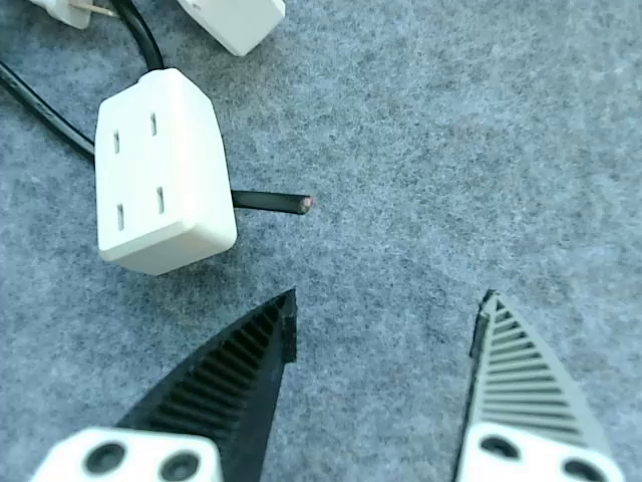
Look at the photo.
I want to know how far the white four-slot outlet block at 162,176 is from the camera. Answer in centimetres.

About 10.0 centimetres from the camera.

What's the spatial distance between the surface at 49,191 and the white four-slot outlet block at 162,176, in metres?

Best guess: 0.051 metres.

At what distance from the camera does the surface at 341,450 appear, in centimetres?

About 12.6 centimetres from the camera.

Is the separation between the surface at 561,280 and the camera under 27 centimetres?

yes

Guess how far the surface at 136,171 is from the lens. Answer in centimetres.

10.2 centimetres from the camera.

